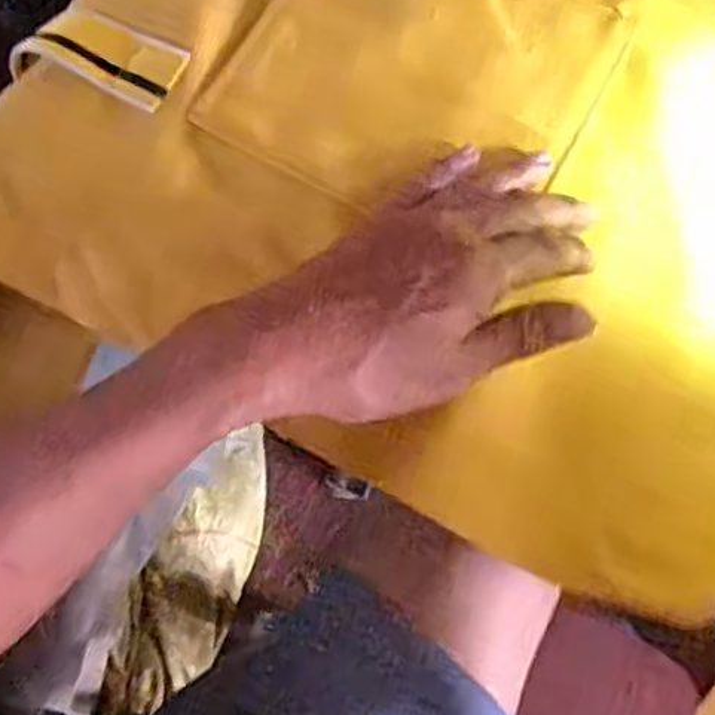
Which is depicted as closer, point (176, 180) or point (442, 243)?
point (442, 243)

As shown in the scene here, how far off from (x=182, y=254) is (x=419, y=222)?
0.120 meters

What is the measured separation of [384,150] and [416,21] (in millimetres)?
71

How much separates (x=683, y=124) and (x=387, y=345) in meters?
0.204

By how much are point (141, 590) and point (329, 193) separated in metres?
0.705

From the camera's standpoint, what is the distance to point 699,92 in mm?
388

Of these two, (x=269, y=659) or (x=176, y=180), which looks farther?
(x=269, y=659)

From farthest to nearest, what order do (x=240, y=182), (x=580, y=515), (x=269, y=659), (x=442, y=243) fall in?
(x=269, y=659), (x=240, y=182), (x=580, y=515), (x=442, y=243)

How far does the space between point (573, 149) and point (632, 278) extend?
65mm

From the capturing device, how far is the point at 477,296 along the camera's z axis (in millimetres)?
296

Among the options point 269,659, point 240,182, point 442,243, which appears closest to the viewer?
point 442,243

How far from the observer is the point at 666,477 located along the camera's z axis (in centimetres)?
33.9

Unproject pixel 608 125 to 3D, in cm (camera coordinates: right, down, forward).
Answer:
(11.8, -11.0, 38.1)

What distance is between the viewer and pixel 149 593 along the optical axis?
961 mm

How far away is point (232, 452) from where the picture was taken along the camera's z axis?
3.322ft

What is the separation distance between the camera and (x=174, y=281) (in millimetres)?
372

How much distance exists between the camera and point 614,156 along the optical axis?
37.9 centimetres

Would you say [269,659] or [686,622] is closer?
[686,622]

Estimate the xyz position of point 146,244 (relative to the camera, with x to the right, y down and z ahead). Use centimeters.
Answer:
(-9.5, -5.2, 36.9)

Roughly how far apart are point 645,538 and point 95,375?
23.6 cm

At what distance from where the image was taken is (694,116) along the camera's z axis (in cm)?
38.5

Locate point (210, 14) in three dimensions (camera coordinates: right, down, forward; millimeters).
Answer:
(-71, -166, 383)

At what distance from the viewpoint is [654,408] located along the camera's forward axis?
13.80 inches
